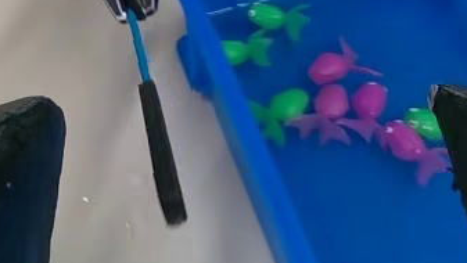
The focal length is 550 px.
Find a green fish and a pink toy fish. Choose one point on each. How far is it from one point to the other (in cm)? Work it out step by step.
Green fish: pixel (265, 14), depth ≈ 32.8 cm
Pink toy fish: pixel (330, 68), depth ≈ 30.2 cm
Gap across the image ≈ 4.7 cm
Depth gap = 32.8 − 30.2 = 2.6 cm
Straight-line distance = √(gap across the image² + depth gap²) = √(4.7² + 2.6²) = 5.4 cm
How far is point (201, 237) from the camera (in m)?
0.267
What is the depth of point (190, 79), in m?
0.310
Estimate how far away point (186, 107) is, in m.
0.307
